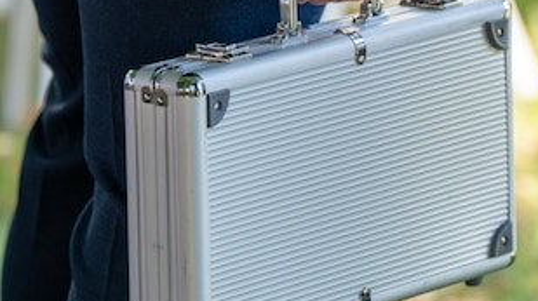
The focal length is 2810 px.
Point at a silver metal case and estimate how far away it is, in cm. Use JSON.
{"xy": [317, 174], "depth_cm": 236.4}
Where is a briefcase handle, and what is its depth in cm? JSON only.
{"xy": [291, 7], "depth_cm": 231.4}
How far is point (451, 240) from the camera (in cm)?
248.9
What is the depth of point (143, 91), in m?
2.262
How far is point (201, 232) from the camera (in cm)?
227.0
